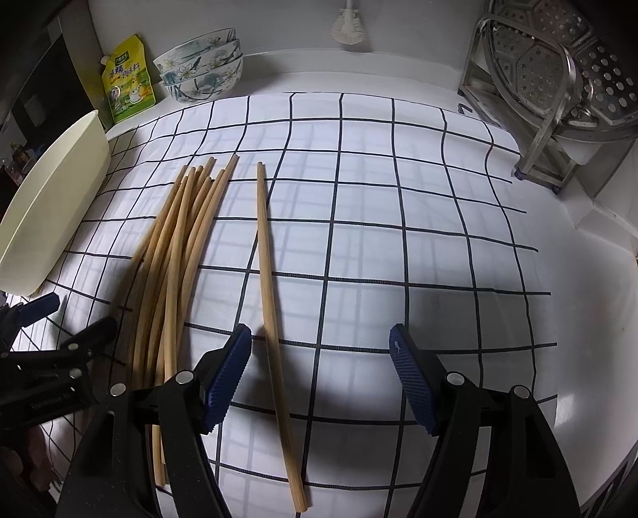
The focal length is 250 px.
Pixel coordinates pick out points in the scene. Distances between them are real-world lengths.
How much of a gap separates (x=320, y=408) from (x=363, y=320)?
0.052 meters

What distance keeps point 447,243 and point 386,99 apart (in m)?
0.144

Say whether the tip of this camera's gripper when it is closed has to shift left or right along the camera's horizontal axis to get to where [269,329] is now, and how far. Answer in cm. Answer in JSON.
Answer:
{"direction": "left", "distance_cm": 2.8}

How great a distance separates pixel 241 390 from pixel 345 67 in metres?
0.420

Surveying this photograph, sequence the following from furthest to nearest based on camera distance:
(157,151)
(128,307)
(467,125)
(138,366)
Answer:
(157,151) > (467,125) > (128,307) > (138,366)

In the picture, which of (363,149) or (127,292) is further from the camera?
(363,149)

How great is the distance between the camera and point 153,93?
28.1cm

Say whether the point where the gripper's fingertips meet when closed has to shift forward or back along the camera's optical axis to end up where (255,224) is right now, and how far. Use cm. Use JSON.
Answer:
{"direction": "forward", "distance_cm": 2.9}

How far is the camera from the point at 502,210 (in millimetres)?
159

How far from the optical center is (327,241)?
0.150 metres

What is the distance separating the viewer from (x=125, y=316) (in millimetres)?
131

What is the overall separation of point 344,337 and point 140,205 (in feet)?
0.682

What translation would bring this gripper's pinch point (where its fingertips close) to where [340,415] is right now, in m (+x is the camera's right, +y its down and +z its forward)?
(0.009, 0.035, -0.022)

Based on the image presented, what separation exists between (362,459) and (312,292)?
0.314ft

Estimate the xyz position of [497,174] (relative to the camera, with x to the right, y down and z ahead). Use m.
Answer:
(0.169, -0.093, 0.176)

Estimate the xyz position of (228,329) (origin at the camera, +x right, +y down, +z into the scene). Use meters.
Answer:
(-0.052, 0.033, 0.128)

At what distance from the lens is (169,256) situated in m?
0.147

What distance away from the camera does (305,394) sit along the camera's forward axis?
0.370 feet

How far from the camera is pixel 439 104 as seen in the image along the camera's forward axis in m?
0.246

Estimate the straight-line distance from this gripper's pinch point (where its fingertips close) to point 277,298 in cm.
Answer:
3.4

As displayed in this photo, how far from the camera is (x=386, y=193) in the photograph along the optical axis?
0.545ft

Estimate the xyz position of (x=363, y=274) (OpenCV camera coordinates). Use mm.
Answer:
(24, 2, 139)

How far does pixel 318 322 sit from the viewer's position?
0.129m

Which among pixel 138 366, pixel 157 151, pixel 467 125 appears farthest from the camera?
pixel 157 151

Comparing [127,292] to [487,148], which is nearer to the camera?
[127,292]

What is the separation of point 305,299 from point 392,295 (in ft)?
0.160
